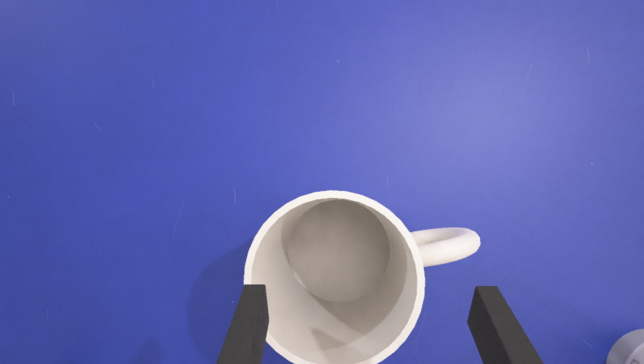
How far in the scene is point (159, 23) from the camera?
277mm

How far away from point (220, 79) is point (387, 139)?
12.6cm

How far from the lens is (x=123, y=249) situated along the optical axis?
0.27 m

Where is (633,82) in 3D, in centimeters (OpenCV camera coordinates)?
(20.7, -6.6, 25.3)

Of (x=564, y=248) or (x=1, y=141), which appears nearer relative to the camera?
(x=564, y=248)

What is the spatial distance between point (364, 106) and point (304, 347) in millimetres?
162

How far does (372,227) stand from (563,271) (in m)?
0.13

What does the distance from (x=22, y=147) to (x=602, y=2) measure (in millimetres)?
420

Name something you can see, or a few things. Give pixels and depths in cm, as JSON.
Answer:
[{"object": "mug", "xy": [345, 277], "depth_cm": 25.4}]

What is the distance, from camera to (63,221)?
274mm

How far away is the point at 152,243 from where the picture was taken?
269 mm

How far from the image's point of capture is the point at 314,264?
0.841ft

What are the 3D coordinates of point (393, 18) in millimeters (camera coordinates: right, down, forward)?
(50, -114, 266)

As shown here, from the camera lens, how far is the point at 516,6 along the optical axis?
0.855ft

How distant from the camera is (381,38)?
26.6cm

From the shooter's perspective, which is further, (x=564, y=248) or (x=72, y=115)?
(x=72, y=115)

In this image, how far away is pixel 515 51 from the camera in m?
0.26

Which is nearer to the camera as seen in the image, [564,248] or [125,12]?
[564,248]
